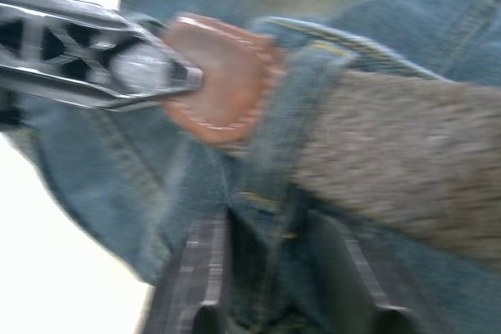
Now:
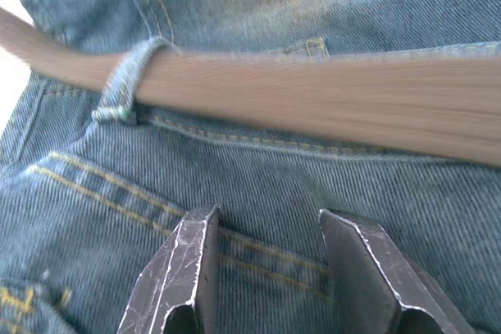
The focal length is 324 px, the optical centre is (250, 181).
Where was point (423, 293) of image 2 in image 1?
on the gripper
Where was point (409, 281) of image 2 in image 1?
on the gripper
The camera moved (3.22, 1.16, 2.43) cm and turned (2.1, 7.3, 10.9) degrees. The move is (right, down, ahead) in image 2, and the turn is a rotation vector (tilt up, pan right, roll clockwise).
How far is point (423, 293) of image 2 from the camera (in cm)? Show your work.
Match in image 1: it moves with the camera, so can't triangulate
Depth by eye ≈ 6.3 cm
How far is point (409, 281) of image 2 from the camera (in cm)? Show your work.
Match in image 1: it moves with the camera, so can't triangulate
Depth by eye ≈ 6.5 cm
